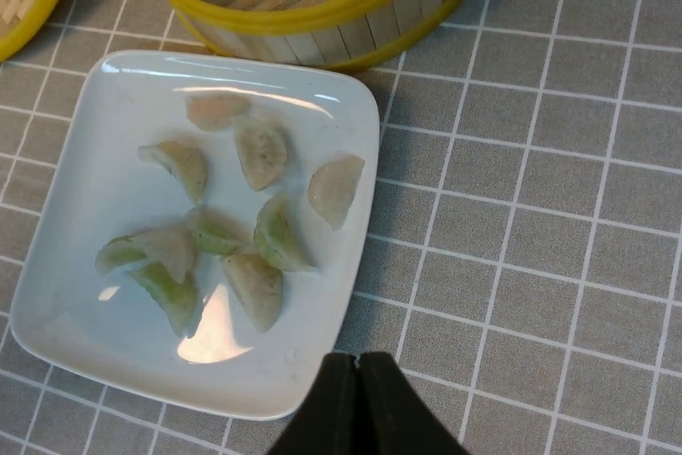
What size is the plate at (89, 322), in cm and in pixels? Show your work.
True size ≈ 23.0 cm
Opposite edges: (152, 397), (251, 62)
Apparent size = sqrt((251 - 152)^2 + (397 - 62)^2) = 349 px
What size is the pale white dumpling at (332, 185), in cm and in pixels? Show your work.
True size ≈ 4.0 cm
Opposite edges: (322, 218), (342, 158)
Apparent size = sqrt((342 - 322)^2 + (218 - 158)^2) = 63 px
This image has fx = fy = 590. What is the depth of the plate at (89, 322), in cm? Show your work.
Distance from the camera = focal length * true size / apparent size = 590 * 23.0 / 349 = 38.9 cm
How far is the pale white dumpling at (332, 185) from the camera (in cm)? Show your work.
Distance from the camera = focal length * true size / apparent size = 590 * 4.0 / 63 = 37.5 cm
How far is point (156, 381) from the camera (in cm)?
38.5
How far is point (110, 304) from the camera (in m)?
0.407
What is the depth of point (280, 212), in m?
0.381
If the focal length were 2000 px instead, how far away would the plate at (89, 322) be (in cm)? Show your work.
Distance from the camera = focal length * true size / apparent size = 2000 * 23.0 / 349 = 131.8 cm
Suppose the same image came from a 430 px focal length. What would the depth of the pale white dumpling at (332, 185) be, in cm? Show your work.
Distance from the camera = focal length * true size / apparent size = 430 * 4.0 / 63 = 27.3 cm
